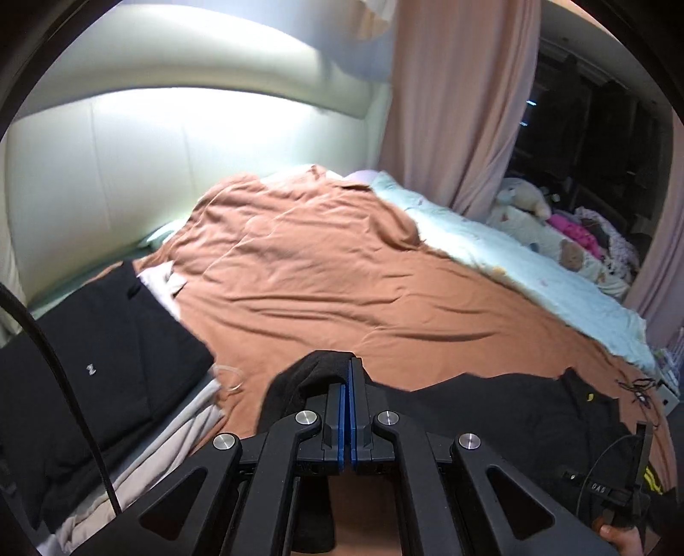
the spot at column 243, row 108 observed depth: 23.1 inches
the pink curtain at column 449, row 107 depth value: 41.9 inches
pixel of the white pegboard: White pegboard not visible
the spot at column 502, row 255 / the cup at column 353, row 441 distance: Can't see any cup
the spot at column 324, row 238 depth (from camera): 21.6 inches
